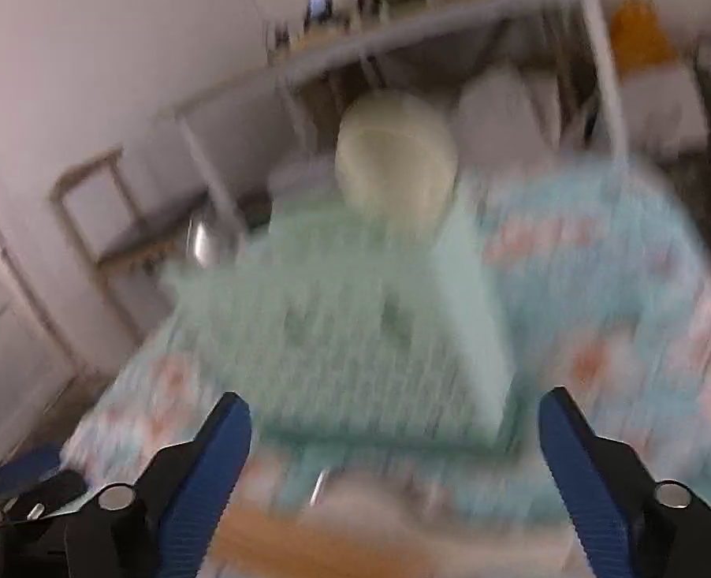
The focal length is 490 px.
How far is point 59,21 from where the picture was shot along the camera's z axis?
4.688 ft

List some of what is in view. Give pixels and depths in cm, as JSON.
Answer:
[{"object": "chopsticks", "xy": [336, 563], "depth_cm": 21.9}, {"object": "caddy", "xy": [351, 343], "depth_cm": 24.6}]

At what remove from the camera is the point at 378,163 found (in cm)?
21.5

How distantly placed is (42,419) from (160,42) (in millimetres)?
1649

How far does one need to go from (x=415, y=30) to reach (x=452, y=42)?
3.742 feet

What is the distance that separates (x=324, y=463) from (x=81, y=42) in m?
1.960

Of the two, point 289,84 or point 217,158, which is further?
point 217,158

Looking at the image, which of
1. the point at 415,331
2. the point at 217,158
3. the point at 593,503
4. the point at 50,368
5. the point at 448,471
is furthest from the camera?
the point at 217,158

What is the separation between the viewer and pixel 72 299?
152.8 cm

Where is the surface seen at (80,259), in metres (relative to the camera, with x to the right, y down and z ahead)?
(-0.994, -0.098, 1.540)

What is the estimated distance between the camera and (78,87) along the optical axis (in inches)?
60.08

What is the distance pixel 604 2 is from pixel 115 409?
214.5cm

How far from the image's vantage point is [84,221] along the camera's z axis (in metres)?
1.551

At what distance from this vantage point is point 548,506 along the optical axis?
0.213 m

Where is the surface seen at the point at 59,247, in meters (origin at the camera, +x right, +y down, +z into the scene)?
(-1.058, -0.138, 1.489)

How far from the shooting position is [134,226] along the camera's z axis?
1.670 meters

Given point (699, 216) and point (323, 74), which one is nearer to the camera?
point (699, 216)

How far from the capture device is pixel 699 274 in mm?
298
